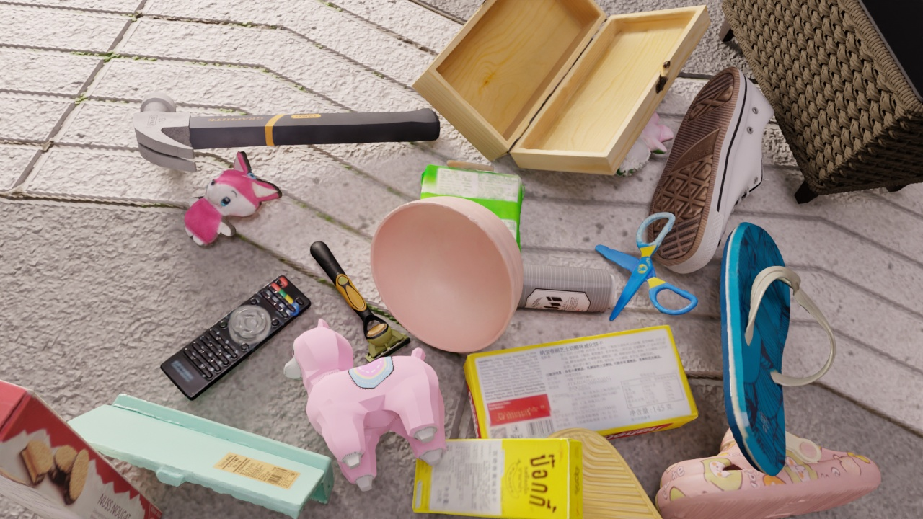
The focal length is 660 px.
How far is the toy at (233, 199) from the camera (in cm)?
67.0
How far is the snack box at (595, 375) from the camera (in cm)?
61.3
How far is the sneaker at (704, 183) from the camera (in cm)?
72.0
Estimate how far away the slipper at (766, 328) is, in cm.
58.9
